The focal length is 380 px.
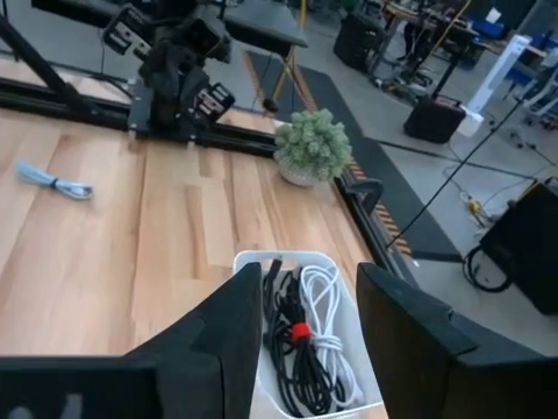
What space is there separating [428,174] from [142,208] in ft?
10.329

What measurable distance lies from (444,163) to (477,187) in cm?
39.9

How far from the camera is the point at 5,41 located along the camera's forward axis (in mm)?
574

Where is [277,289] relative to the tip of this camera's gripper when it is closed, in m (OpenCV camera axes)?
(-0.012, 0.082, 0.370)

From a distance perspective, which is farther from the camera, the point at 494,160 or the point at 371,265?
the point at 494,160

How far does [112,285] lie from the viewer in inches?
17.70

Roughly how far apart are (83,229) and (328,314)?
33.7 centimetres

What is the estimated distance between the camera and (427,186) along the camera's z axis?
3.087 m

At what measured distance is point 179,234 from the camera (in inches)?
21.85

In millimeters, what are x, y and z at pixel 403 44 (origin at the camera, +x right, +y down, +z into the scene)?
(1600, -2107, 4830)

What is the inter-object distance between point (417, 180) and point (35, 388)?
3.312 m

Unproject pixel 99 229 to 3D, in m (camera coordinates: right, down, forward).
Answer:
(-0.243, 0.028, 0.507)

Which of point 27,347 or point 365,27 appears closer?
point 27,347

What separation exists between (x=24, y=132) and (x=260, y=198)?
0.402 metres

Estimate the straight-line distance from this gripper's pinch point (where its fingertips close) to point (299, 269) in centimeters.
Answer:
39.1

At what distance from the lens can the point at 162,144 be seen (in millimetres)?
713

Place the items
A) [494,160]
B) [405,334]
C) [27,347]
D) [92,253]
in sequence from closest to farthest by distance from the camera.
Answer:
[405,334]
[27,347]
[92,253]
[494,160]

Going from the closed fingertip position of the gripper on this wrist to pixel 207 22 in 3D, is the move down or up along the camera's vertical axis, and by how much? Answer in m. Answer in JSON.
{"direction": "up", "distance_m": 0.266}

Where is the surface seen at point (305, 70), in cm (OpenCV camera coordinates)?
(30.0, -160.1, 435.6)

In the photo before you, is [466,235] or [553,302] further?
[466,235]

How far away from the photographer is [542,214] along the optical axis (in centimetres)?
218.7

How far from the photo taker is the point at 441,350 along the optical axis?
0.200ft

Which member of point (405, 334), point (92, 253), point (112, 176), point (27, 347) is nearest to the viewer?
point (405, 334)

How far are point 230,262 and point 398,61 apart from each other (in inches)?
198.09

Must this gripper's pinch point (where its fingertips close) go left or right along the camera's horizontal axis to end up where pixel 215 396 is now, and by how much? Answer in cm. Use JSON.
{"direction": "left", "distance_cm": 2.0}

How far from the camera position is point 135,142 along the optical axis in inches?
27.09

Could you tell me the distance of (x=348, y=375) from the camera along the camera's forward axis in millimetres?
410
